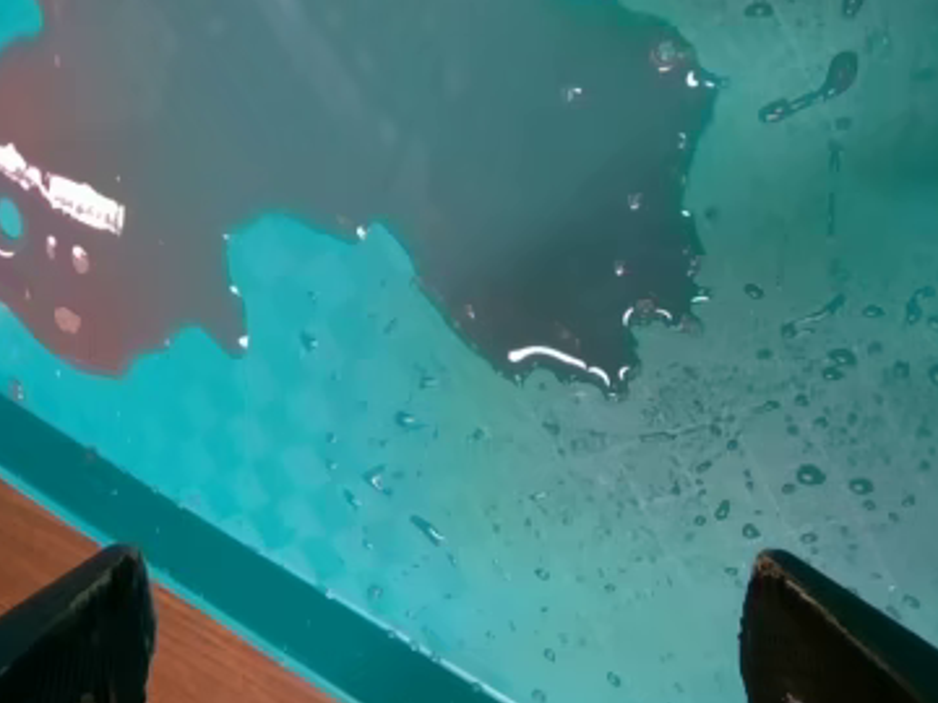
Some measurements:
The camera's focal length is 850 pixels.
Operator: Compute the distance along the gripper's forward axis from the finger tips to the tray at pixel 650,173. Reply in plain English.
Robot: In the pointing direction, the distance still to close between the jaws and the tray at pixel 650,173 is 7.1 cm.
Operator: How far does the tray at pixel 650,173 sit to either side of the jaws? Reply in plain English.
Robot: Relative to the jaws, the side-to-side position of the tray at pixel 650,173 is 3.6 cm right.
